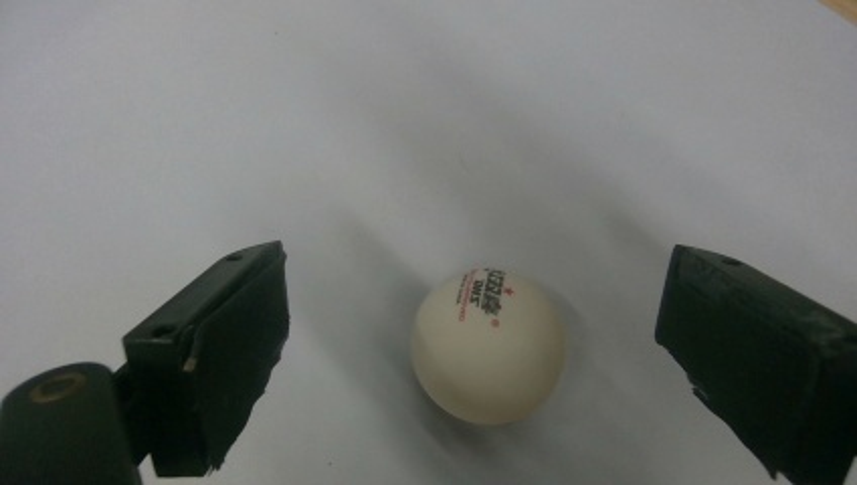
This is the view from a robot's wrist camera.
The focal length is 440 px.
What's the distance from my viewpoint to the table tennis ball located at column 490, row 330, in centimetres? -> The range from the camera to the table tennis ball located at column 490, row 330 is 10.1 cm.
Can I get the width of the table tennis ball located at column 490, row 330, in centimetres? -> The real-world width of the table tennis ball located at column 490, row 330 is close to 3.7 cm.
